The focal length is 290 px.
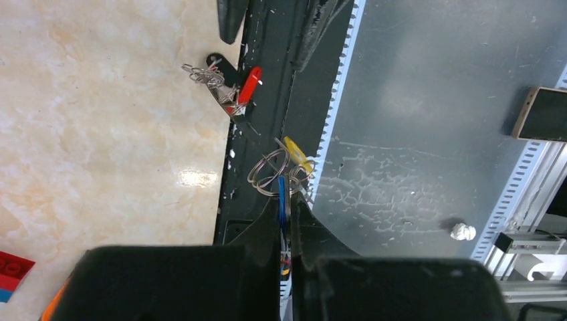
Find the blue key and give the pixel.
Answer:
(282, 198)

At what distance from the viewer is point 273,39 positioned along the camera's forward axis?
329 mm

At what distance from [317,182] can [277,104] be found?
4.91 inches

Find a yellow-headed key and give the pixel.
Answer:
(297, 154)

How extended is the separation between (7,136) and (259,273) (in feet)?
1.31

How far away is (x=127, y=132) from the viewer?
0.33m

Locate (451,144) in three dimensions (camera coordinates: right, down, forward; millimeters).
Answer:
(248, -25, 435)

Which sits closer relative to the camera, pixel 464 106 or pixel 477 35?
pixel 477 35

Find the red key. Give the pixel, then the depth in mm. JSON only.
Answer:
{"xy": [249, 85], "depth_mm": 338}

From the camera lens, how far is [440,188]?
1.512ft

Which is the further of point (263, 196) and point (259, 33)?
point (263, 196)

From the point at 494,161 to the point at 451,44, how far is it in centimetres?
21.6

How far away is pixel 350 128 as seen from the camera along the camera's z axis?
0.39 meters

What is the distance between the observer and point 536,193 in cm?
51.7

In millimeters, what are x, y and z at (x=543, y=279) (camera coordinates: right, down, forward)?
(519, 243, 582)

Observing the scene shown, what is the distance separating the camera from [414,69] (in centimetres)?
37.7

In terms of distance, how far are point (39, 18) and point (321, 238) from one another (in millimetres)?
352

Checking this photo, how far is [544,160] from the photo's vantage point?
0.49 m

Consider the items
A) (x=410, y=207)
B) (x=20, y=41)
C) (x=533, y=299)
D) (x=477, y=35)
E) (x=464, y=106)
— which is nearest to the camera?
(x=20, y=41)

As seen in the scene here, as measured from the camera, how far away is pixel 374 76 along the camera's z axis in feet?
1.21
